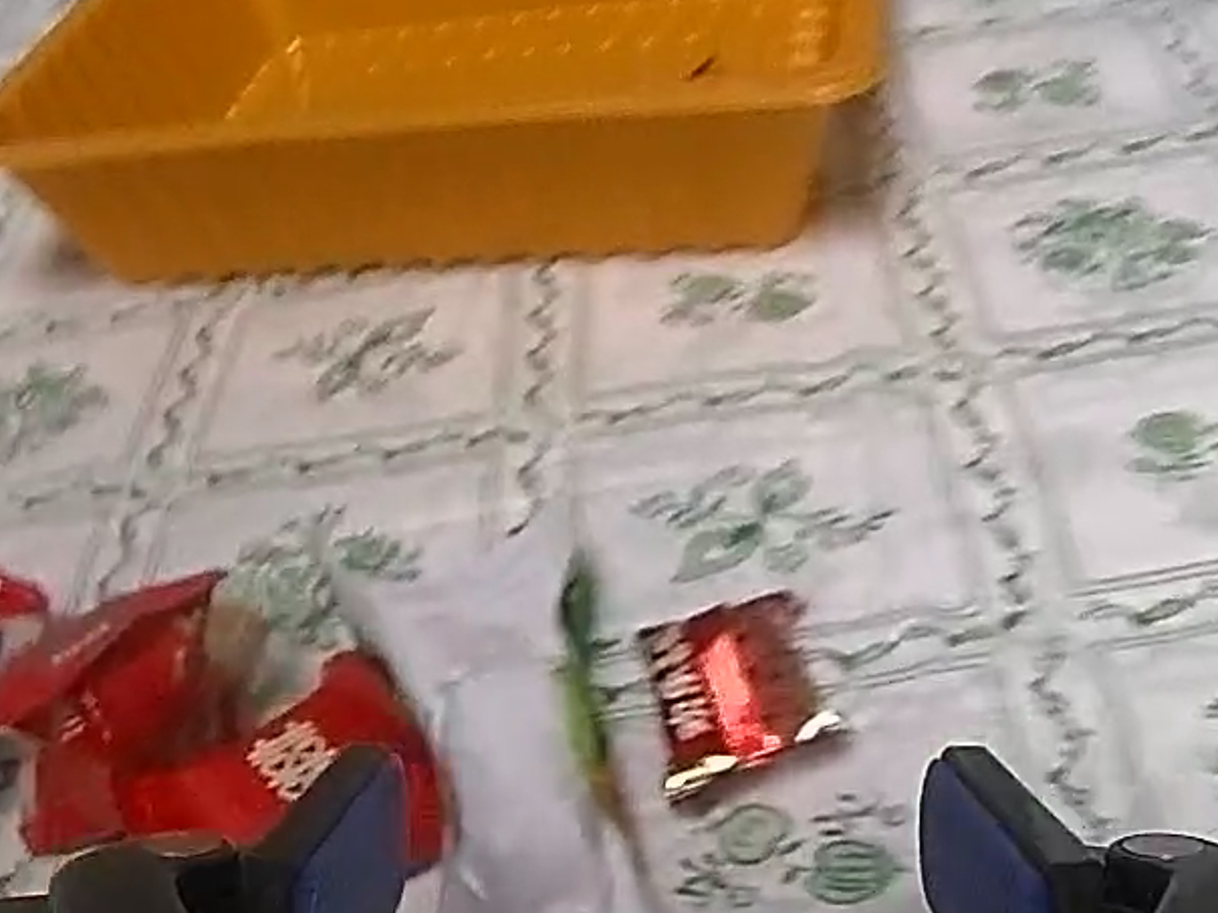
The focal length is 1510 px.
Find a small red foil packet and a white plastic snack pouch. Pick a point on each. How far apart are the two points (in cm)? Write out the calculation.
Small red foil packet: pixel (737, 692), depth ≈ 26.4 cm
White plastic snack pouch: pixel (545, 891), depth ≈ 23.9 cm
Difference in the image plane ≈ 4.4 cm
Depth difference = 26.4 − 23.9 = 2.5 cm
Straight-line distance = √(difference in the image plane² + depth difference²) = √(4.4² + 2.5²) = 5.1 cm
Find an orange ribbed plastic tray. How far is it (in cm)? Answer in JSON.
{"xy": [567, 37], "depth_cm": 52.8}
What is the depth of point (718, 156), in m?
0.373
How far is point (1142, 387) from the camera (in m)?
0.329
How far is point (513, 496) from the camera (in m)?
0.339
